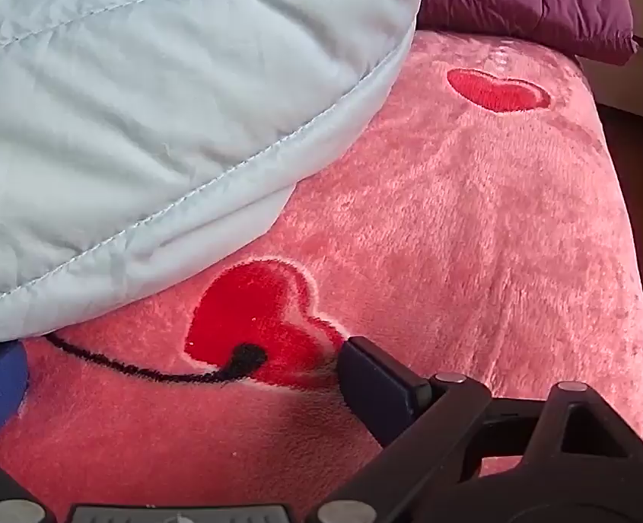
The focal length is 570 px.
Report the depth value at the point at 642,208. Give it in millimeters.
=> 1127 millimeters
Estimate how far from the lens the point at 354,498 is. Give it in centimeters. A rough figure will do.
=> 7 centimeters
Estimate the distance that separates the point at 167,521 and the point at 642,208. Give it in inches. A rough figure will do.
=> 52 inches
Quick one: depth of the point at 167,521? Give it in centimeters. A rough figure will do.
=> 6 centimeters
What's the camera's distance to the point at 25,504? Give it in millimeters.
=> 57 millimeters
